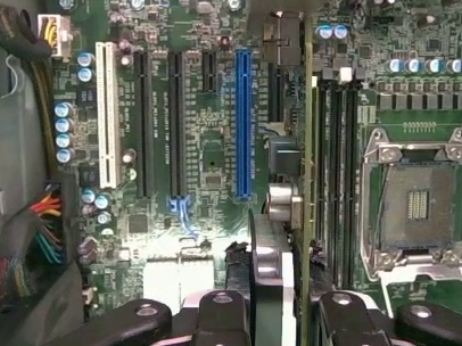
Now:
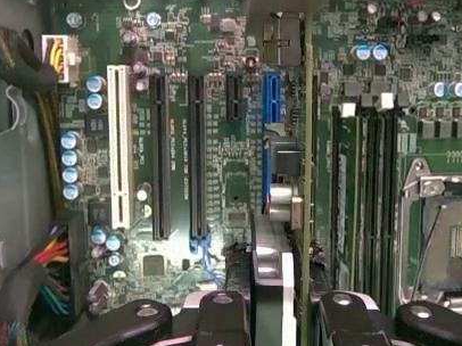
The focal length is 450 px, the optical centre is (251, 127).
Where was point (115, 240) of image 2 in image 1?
[103, 200]
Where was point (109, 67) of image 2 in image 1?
[98, 44]
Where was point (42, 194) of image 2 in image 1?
[38, 153]
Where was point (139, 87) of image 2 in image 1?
[124, 61]
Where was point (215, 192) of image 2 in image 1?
[193, 158]
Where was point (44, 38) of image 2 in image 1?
[40, 17]
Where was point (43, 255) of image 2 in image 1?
[39, 206]
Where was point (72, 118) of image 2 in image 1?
[65, 91]
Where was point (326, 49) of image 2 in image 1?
hidden
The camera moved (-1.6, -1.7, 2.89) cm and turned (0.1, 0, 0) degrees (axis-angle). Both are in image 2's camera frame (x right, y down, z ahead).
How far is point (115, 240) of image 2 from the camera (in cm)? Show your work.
In image 1: (103, 200)
Lens distortion: small
With the camera's turn undone = (103, 200) rotated by (-0.1, 0, 0) degrees = (103, 201)
Parallax in y = 201 - 240 = -39 px
Pixels from centre = 201 - 127 = 74 px
Depth = (focal length × move down - pixels from centre × move ahead) / parallax = (450 × (-1.7) - 74 × 2.89) / (-39) = (-765 - 213.86) / (-39) = -978.86 / (-39) = 25.1 cm
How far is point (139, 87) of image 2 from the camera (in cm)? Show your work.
In image 1: (124, 61)
Lens distortion: small
With the camera's turn undone = (124, 61) rotated by (-0.1, 0, 0) degrees = (124, 62)
Parallax in y = 62 - 87 = -25 px
Pixels from centre = 62 - 127 = -65 px
Depth = (focal length × move down - pixels from centre × move ahead) / parallax = (450 × (-1.7) - (-65) × 2.89) / (-25) = (-765 - (-187.85)) / (-25) = -577.15 / (-25) = 23.1 cm
